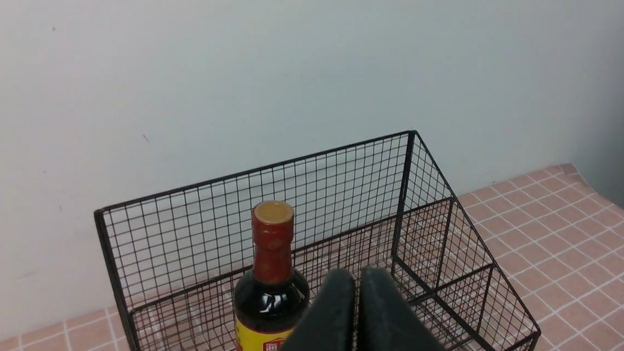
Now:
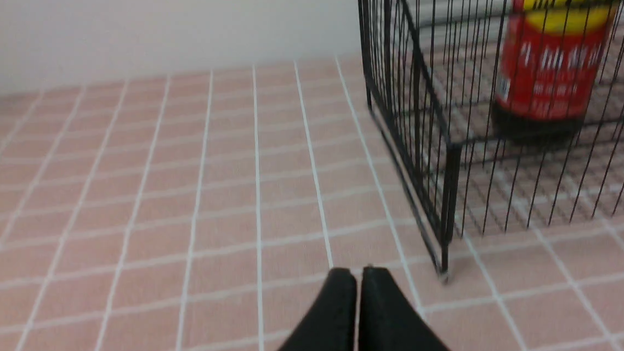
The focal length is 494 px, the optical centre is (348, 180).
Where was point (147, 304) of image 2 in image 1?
out of view
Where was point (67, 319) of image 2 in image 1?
out of view
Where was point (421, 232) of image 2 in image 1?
out of view
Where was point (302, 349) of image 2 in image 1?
on the gripper
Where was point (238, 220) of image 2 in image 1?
out of view
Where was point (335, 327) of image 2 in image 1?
on the gripper
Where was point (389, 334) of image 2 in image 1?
on the gripper
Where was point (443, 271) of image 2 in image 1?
out of view
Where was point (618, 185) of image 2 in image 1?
out of view
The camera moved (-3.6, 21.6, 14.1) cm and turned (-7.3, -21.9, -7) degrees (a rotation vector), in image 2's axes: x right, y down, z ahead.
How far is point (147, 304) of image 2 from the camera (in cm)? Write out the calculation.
Match in image 1: out of view, so can't triangulate
Estimated depth ≈ 31.0 cm
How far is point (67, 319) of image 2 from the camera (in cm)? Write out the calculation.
Match in image 1: out of view, so can't triangulate
Estimated depth ≈ 30.4 cm
